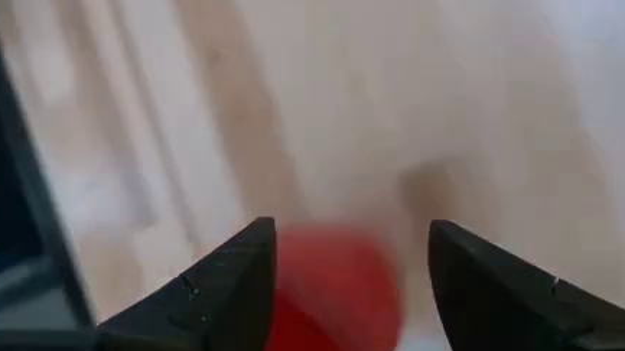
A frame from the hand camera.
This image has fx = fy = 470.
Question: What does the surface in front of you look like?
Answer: It is a pale, light-wood-coloured surface with streaks of light and darker tan.

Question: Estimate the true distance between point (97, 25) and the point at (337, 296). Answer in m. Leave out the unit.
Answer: 0.235

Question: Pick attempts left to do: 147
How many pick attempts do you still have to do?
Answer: 147 pick attempts

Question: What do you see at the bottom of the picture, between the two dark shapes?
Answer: A blurry red object

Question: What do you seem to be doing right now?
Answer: I seem to be reaching for or holding something with my gripper, though the picture is too blurry to say more.

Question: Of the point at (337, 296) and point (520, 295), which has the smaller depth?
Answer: point (520, 295)

